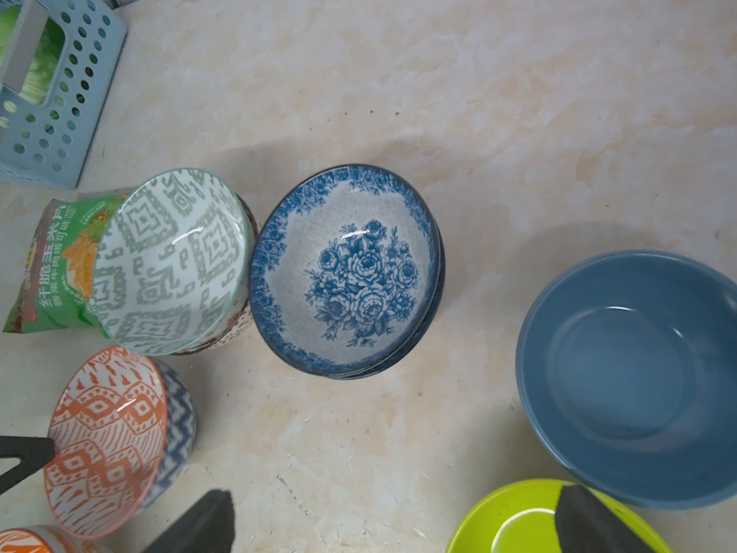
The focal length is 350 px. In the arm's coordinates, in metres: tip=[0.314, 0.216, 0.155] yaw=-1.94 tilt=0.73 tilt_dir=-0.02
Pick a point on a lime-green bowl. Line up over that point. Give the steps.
Lime-green bowl: at (503, 552)
Where the gripper would land: (455, 420)
Offset right in the picture ≈ 0.026 m
Offset up in the picture ≈ -0.065 m
Picture right, in the arm's axes = (cos(yaw), sin(yaw)) = (cos(-1.94), sin(-1.94)) = (-0.361, -0.933)
Picture up, in the arm's axes = (-sin(yaw), cos(yaw)) = (0.933, -0.361)
Move = offset right · picture right + offset up · picture up = 0.026 · (-0.361, -0.933) + (-0.065) · (0.933, -0.361) = (-0.070, -0.001) m
Target = tip + move = (0.314, 0.216) + (-0.070, -0.001) = (0.244, 0.215) m
Length of the move = √((-0.070)² + (-0.001)²) = 0.070 m
Lined up before moving (within 0.02 m)? 0.070 ≥ 0.02, so no
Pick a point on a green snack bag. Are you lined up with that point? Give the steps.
Green snack bag: at (57, 288)
Where the gripper would land: (455, 420)
Offset right in the picture ≈ -0.324 m
Offset up in the picture ≈ 0.090 m
Picture right, in the arm's axes = (cos(yaw), sin(yaw)) = (cos(-1.94), sin(-1.94)) = (-0.361, -0.933)
Picture up, in the arm's axes = (-sin(yaw), cos(yaw)) = (0.933, -0.361)
Move = offset right · picture right + offset up · picture up = -0.324 · (-0.361, -0.933) + 0.090 · (0.933, -0.361) = (0.201, 0.270) m
Target = tip + move = (0.314, 0.216) + (0.201, 0.270) = (0.515, 0.486) m
Length of the move = √(0.201² + 0.270²) = 0.337 m
Lined up (within 0.02 m)? 0.337 ≥ 0.02, so no
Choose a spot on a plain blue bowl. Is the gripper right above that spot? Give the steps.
Plain blue bowl: at (654, 368)
Where the gripper would land: (455, 420)
Offset right in the picture ≈ 0.114 m
Offset up in the picture ≈ 0.032 m
Picture right, in the arm's axes = (cos(yaw), sin(yaw)) = (cos(-1.94), sin(-1.94)) = (-0.361, -0.933)
Picture up, in the arm's axes = (-sin(yaw), cos(yaw)) = (0.933, -0.361)
Move = offset right · picture right + offset up · picture up = 0.114 · (-0.361, -0.933) + 0.032 · (0.933, -0.361) = (-0.011, -0.118) m
Target = tip + move = (0.314, 0.216) + (-0.011, -0.118) = (0.303, 0.098) m
Length of the move = √((-0.011)² + (-0.118)²) = 0.119 m
Lined up (within 0.02 m)? 0.119 ≥ 0.02, so no
